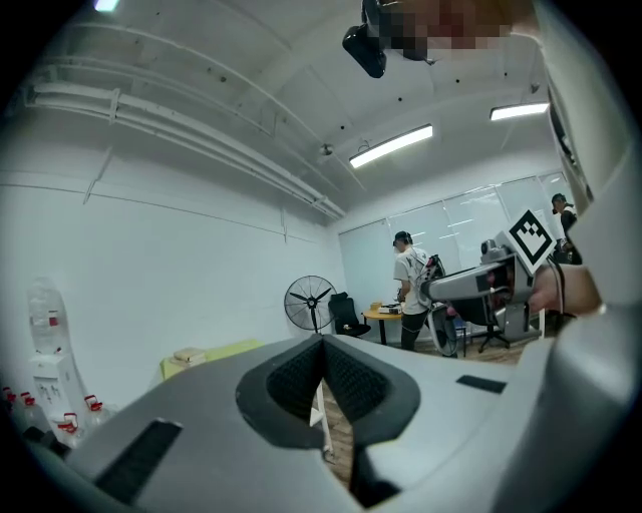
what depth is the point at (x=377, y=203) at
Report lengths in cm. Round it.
308 centimetres
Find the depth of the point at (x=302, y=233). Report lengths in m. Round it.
2.93 metres
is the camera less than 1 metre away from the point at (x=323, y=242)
no
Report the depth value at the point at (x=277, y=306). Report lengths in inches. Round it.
81 inches
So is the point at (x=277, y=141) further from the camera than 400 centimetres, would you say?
no
